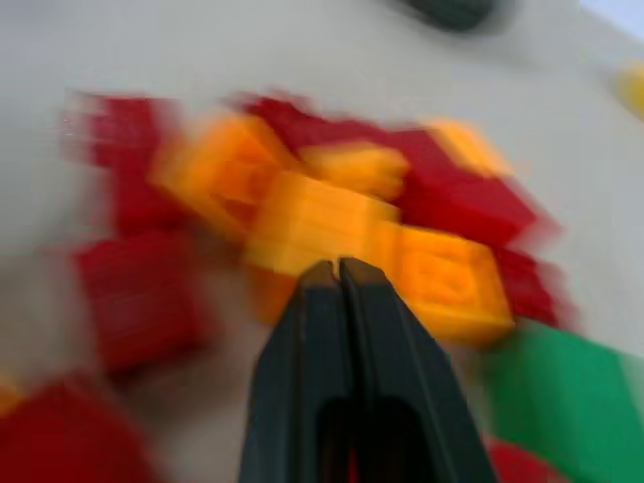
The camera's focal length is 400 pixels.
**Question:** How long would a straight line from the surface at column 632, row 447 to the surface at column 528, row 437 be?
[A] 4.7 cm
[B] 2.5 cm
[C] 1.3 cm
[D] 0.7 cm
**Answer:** B

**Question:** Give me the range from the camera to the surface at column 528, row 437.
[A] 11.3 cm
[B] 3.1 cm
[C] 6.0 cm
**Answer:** A

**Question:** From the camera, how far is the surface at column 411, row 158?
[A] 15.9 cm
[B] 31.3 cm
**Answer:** A

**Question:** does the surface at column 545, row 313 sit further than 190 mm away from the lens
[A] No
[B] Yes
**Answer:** A

